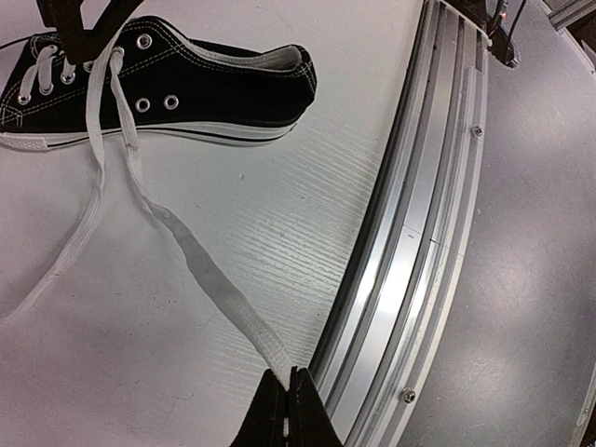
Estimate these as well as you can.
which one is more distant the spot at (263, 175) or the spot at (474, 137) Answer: The spot at (474, 137).
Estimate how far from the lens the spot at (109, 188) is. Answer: The spot at (109, 188) sits about 18.4 centimeters away.
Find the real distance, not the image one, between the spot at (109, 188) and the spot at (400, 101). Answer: Close to 24.4 centimeters.
